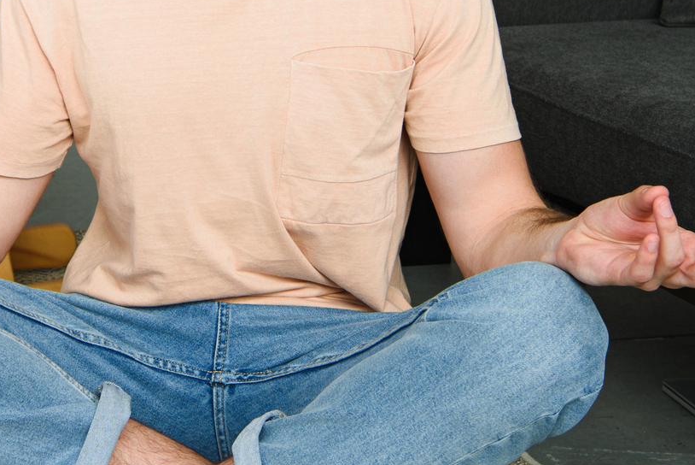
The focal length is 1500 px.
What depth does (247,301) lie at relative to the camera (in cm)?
147

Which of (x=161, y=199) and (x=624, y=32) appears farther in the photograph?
(x=624, y=32)

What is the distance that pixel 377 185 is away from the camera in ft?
4.84

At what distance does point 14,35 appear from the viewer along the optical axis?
4.74ft

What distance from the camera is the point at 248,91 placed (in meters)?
1.42

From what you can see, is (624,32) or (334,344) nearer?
(334,344)

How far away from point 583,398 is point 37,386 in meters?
0.48

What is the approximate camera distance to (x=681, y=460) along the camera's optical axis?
182cm

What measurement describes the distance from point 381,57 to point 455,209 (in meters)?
0.17

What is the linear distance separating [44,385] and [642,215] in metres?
0.54

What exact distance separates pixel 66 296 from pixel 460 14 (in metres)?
0.48

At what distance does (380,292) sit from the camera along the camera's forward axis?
1511mm

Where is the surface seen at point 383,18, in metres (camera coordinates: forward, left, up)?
(1.46, -0.04, 0.21)

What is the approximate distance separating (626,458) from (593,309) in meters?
0.53

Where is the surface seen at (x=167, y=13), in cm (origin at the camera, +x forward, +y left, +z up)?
(142, 17, 21)

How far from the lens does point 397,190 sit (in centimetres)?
153

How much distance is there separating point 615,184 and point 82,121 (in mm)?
743

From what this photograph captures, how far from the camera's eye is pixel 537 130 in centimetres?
207

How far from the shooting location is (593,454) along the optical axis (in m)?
1.81

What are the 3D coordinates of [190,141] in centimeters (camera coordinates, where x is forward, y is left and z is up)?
(143, 15, 9)
